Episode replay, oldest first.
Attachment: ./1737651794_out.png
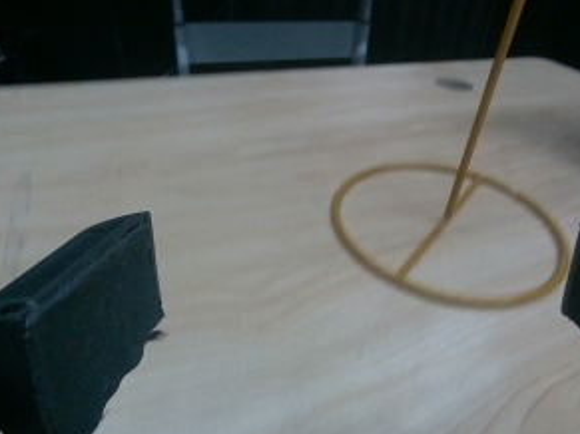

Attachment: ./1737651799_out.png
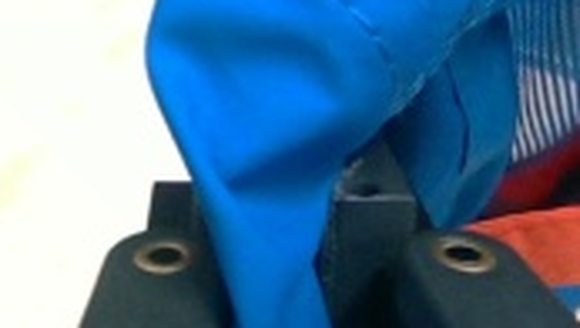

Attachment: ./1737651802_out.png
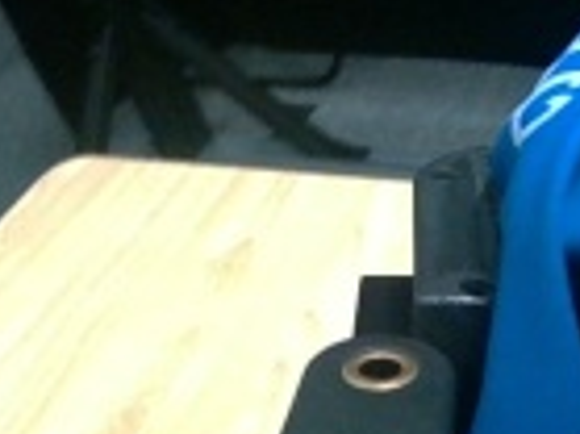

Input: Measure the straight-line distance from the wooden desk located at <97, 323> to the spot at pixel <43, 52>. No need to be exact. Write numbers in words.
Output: one hundred thirteen centimetres
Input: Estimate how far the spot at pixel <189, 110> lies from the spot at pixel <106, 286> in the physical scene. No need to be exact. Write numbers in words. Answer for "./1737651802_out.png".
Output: one hundred eighteen centimetres
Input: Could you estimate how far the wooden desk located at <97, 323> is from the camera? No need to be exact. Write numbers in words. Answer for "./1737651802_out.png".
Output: fifty-one centimetres
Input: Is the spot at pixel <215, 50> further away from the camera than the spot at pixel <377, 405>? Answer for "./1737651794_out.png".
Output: yes
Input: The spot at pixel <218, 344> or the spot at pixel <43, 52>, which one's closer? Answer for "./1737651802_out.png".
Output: the spot at pixel <218, 344>
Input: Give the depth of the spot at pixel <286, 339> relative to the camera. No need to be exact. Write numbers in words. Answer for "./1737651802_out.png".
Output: forty-six centimetres
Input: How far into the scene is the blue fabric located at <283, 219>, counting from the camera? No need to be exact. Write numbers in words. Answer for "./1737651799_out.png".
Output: seven centimetres
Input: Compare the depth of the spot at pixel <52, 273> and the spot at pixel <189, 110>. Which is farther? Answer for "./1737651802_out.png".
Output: the spot at pixel <189, 110>
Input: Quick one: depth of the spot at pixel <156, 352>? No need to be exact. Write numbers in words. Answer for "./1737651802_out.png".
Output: forty-eight centimetres
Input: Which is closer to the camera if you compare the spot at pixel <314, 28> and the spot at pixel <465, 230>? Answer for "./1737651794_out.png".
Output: the spot at pixel <465, 230>
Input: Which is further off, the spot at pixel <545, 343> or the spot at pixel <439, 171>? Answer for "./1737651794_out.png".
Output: the spot at pixel <439, 171>
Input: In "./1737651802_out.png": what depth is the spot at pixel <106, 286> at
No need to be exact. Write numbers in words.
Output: fifty-four centimetres
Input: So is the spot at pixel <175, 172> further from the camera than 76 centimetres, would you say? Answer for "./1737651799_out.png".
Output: no
